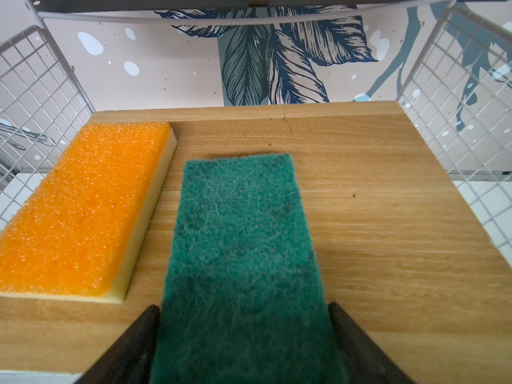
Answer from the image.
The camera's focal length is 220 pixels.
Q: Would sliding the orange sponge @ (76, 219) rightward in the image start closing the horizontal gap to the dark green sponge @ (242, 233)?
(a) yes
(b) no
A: (a) yes
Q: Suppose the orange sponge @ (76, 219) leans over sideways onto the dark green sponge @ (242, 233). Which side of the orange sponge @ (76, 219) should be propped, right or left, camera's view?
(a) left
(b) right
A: (b) right
